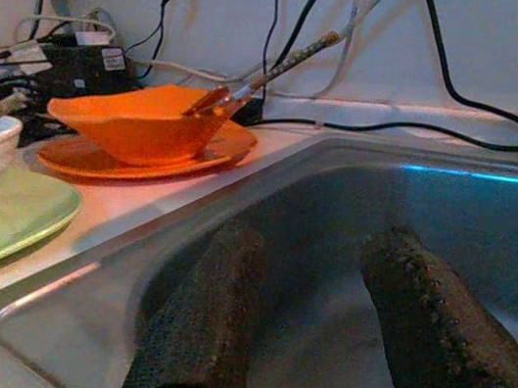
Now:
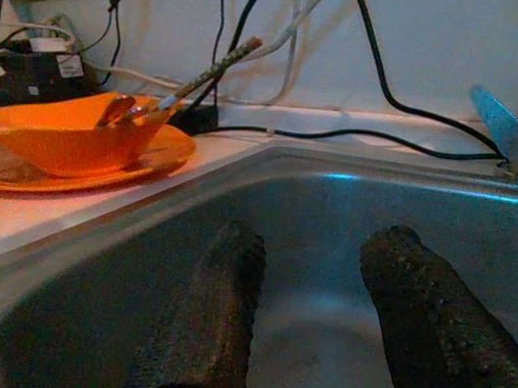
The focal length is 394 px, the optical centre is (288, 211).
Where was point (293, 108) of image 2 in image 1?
[339, 101]
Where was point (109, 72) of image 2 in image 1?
[150, 66]
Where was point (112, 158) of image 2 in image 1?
[185, 147]
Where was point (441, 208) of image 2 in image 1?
[501, 196]
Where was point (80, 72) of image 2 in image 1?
[123, 66]
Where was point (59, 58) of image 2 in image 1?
[104, 51]
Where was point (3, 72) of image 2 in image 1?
[50, 66]
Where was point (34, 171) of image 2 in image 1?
[110, 160]
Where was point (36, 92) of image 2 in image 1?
[82, 85]
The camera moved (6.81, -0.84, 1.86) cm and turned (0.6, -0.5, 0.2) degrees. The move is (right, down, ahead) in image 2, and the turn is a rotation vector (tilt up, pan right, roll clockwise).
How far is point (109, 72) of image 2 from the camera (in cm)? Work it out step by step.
In image 1: (150, 66)
Lens distortion: small
Corrected for the turn = (150, 66) rotated by (-0.6, 0.5, -0.2) degrees = (154, 72)
Parallax in x = 154 − 109 = 45 px
Pixels from centre = 154 − 288 = -134 px
Depth = (focal length × move right − pixels from centre × move ahead) ÷ parallax = (394 × 6.81 − (-134) × 1.86) ÷ 45 = (2683.14 − (-249.24)) ÷ 45 = 2932.38 ÷ 45 = 65.2 cm
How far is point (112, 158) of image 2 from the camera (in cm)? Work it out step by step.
In image 1: (185, 147)
Lens distortion: small
Corrected for the turn = (185, 147) rotated by (-0.6, 0.5, -0.2) degrees = (189, 152)
Parallax in x = 189 − 112 = 77 px
Pixels from centre = 189 − 288 = -99 px
Depth = (focal length × move right − pixels from centre × move ahead) ÷ parallax = (394 × 6.81 − (-99) × 1.86) ÷ 77 = (2683.14 − (-184.14)) ÷ 77 = 2867.28 ÷ 77 = 37.2 cm
